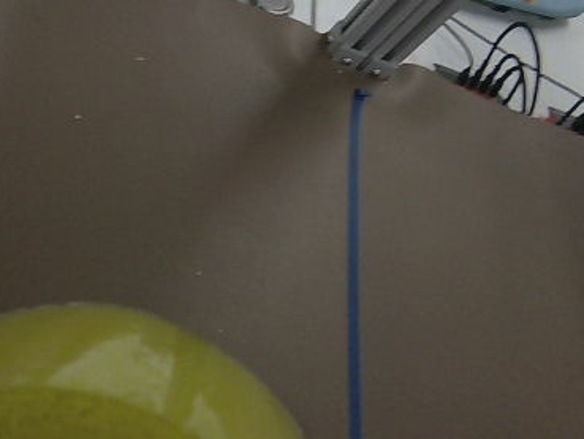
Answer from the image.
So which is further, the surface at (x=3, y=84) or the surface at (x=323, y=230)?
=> The surface at (x=323, y=230).
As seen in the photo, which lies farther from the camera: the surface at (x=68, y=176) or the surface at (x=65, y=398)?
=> The surface at (x=68, y=176).
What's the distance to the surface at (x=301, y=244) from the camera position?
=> About 59.1 cm.
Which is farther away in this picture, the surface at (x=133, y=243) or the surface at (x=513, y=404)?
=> The surface at (x=513, y=404).
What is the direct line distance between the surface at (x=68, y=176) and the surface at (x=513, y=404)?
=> About 40.7 cm.
